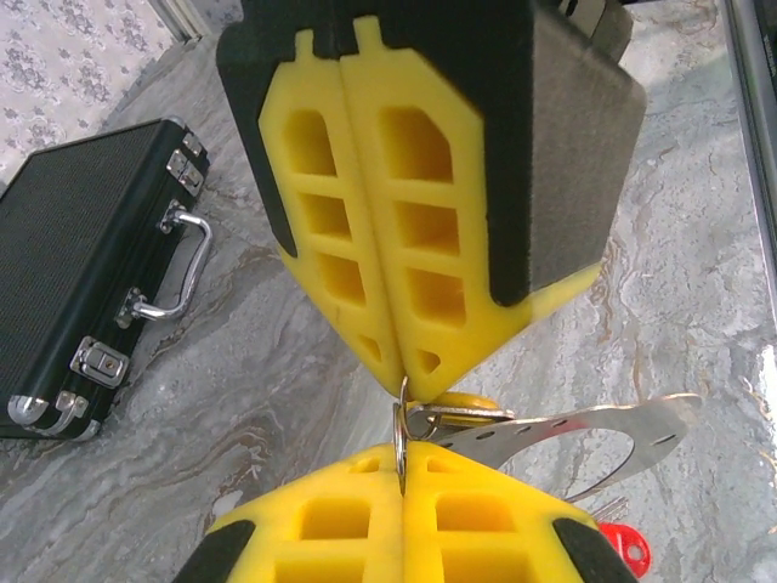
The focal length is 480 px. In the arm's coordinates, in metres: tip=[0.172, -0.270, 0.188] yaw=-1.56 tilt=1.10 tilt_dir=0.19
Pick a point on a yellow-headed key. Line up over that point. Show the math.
Yellow-headed key: at (461, 402)
Going straight down, the gripper lands at: (522, 564)
Error right in the picture ~ 0.011 m (measured parallel to the ground, though from here the point appears left of the landing spot)
Error up in the picture ~ 0.017 m
Picture right, in the arm's axes = (cos(yaw), sin(yaw)) = (cos(-1.56), sin(-1.56)) = (0.011, -1.000)
Picture up, in the arm's axes = (-sin(yaw), cos(yaw)) = (1.000, 0.011)
Move = error right * picture right + error up * picture up = 0.011 * (0.011, -1.000) + 0.017 * (1.000, 0.011) = (0.017, -0.011) m
Goal = tip + move = (0.172, -0.270) + (0.017, -0.011) = (0.189, -0.281) m
Length of the move = sqrt(0.017**2 + (-0.011)**2) = 0.02025 m
Lined up already (within 0.02 m)? 0.02025 >= 0.02, so no
